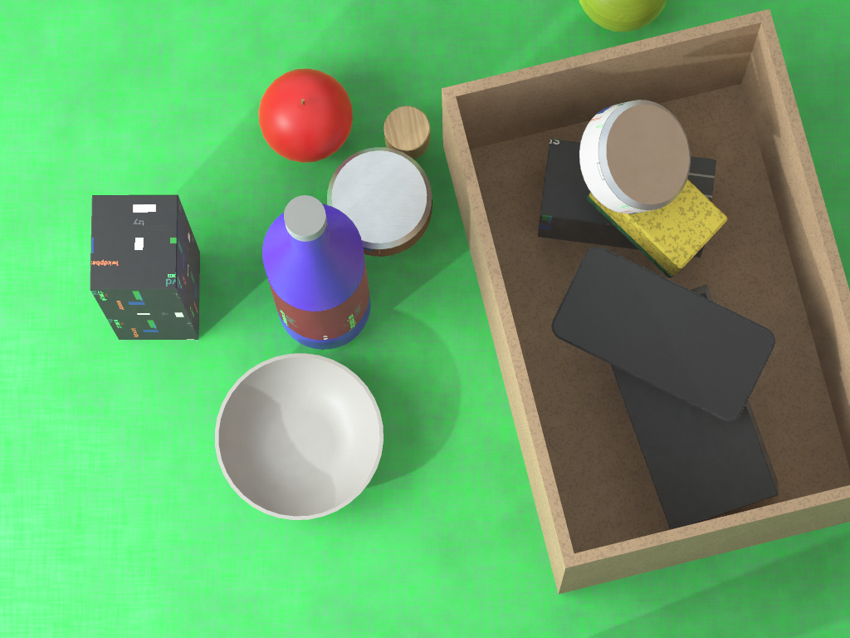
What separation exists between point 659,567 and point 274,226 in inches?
16.61

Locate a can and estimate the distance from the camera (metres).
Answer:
(634, 157), 2.272 metres

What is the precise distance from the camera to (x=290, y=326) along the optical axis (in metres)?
2.374

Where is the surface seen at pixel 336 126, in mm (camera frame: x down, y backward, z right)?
(-154, -2397, -71)

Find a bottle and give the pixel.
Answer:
(317, 273)

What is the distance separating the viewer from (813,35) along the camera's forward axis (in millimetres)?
2468

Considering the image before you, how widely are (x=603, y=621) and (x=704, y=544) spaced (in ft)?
0.430

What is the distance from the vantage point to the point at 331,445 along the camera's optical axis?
239.9 centimetres

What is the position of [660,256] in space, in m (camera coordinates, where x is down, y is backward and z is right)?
(-0.049, -2.320, 0.183)

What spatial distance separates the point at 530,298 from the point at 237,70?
30.9 centimetres

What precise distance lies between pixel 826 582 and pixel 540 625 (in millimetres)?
230

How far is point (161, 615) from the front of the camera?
2376mm

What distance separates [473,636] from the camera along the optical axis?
2370 mm

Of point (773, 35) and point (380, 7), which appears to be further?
point (380, 7)

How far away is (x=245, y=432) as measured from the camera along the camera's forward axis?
7.857 feet

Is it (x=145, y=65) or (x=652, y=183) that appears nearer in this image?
(x=652, y=183)

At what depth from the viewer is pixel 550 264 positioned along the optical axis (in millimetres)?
2428

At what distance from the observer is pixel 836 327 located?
2.293 metres
